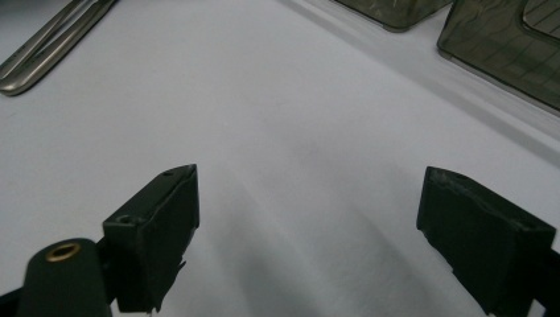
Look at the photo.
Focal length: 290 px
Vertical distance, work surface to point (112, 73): 0.00m.
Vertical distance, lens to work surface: 0.12m.
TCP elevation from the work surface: 0.02m.
